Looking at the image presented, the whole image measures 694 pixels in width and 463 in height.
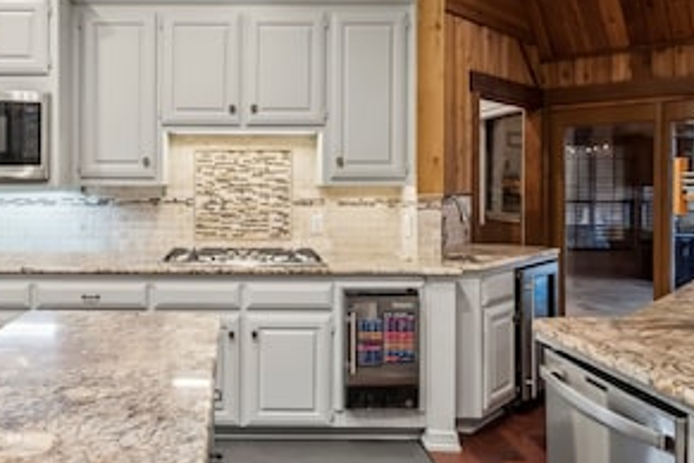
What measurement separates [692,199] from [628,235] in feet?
11.1

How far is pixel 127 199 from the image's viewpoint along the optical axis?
12.8 ft

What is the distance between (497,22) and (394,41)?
1.56 meters

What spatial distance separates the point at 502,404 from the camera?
4057mm

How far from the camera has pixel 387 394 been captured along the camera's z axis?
357 centimetres

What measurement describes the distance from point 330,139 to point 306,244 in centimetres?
71

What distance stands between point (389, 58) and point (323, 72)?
0.39m

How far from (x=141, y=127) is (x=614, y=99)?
11.9 feet

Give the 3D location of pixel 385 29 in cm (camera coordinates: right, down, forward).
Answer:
(20, -119, 379)

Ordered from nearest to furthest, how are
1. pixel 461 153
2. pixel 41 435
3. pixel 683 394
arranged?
1. pixel 41 435
2. pixel 683 394
3. pixel 461 153

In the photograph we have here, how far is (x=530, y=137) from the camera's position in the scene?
18.2 feet

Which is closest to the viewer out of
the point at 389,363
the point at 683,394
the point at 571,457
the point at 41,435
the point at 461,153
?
the point at 41,435

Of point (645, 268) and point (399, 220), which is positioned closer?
point (399, 220)

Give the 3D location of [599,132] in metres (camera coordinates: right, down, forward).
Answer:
(1.92, -0.80, 5.44)

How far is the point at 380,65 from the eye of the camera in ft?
12.5

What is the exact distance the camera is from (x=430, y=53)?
3720 millimetres

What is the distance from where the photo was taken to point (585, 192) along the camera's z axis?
5426 mm

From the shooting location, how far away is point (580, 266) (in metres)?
5.41

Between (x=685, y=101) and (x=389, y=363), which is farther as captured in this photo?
(x=685, y=101)

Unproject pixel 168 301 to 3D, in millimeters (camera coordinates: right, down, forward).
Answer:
(-971, 374, 3359)

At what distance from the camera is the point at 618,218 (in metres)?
5.42

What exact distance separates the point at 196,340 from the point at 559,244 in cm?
405
